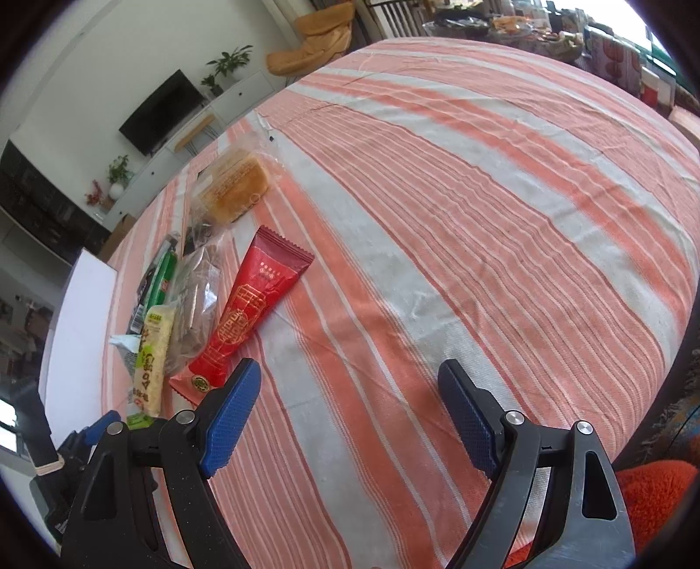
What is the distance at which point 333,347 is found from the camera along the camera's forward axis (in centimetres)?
14.7

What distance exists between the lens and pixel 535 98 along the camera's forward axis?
0.563 feet

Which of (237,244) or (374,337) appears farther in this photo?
(237,244)

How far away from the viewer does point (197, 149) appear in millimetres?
2126

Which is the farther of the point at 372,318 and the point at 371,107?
the point at 371,107

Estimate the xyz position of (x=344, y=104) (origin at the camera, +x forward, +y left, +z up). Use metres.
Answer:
(0.295, 0.003, 0.242)

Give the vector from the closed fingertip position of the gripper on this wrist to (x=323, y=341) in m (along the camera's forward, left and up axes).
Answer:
(0.022, 0.014, 0.007)

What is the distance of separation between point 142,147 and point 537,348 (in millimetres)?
3208

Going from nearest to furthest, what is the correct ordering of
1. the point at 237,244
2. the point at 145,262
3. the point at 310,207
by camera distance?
the point at 310,207 → the point at 237,244 → the point at 145,262

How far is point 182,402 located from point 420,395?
184 millimetres

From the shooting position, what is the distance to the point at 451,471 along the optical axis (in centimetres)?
9.3

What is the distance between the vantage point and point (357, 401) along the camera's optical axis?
12.7 cm

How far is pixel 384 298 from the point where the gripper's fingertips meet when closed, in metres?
0.042

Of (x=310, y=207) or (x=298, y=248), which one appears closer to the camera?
(x=298, y=248)

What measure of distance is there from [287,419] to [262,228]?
0.409 feet

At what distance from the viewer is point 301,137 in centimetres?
29.1

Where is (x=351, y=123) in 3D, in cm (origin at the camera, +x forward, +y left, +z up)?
(26.1, -0.5, 18.5)

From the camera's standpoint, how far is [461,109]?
20.1 centimetres

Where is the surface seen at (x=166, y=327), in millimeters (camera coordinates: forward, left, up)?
(178, 143, -31)

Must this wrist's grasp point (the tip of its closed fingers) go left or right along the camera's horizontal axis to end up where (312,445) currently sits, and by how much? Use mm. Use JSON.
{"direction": "left", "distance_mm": 19}

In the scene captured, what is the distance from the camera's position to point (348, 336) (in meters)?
0.146

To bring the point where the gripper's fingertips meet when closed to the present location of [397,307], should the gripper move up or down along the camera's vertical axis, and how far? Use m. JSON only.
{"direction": "up", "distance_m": 0.027}

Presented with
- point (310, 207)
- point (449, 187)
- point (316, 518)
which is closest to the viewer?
point (316, 518)

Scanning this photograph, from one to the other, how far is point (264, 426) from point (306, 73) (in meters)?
2.023

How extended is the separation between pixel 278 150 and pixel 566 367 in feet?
1.138

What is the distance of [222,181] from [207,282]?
96 mm

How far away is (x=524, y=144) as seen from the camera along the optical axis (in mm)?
154
